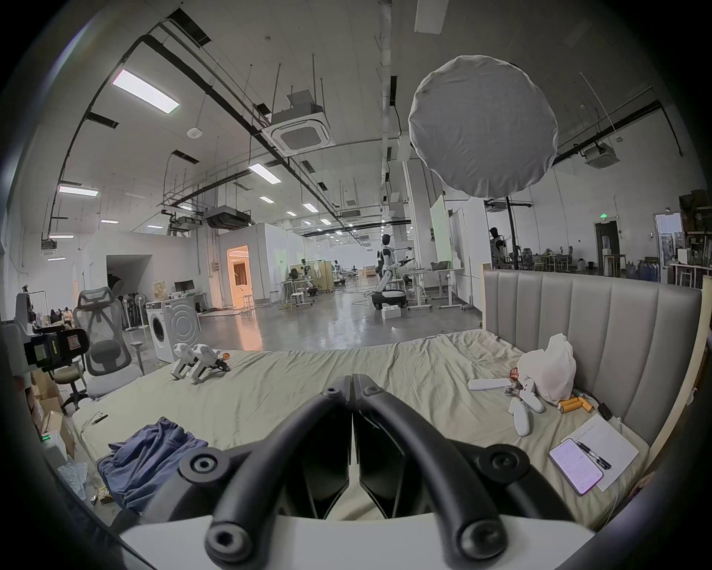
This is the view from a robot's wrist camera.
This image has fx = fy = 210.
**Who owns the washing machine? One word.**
Unknown

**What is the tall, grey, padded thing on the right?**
It is the headboard of a bed.

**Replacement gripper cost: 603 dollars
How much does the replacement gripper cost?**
The replacement gripper costs 603 dollars.

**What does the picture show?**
A black gripper is held over a bed with a few items on it, in a large workshop-like room with robots and equipment in the background.

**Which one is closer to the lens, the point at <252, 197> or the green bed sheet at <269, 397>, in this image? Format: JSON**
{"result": "green bed sheet at <269, 397>"}

